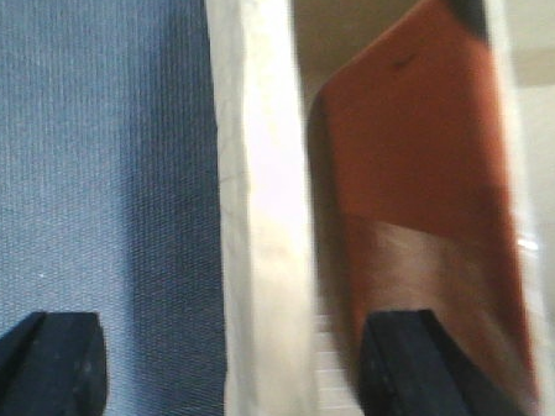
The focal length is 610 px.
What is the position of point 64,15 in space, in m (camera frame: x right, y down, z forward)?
(-0.092, -0.084, 0.255)

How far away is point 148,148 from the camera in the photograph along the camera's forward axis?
0.855 ft

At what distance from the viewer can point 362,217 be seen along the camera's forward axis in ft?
0.69

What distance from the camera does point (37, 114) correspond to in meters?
0.26

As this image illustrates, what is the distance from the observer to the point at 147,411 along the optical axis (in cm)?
25.3

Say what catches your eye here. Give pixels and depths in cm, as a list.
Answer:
- pale strip [258, 215]: 8.8 cm

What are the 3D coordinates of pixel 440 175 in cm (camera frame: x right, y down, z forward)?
(3.5, -0.7, 13.4)

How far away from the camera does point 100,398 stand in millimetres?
102

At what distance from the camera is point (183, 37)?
264 millimetres

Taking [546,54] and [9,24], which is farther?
[9,24]

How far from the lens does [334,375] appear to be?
0.26m

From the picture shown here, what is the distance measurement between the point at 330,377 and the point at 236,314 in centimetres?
16.4

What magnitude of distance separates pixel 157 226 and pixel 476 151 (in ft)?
0.55

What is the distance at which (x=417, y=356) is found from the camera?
0.10 metres

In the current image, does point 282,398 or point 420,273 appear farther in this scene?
point 420,273

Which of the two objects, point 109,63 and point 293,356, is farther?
point 109,63

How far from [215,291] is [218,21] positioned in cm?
16.2
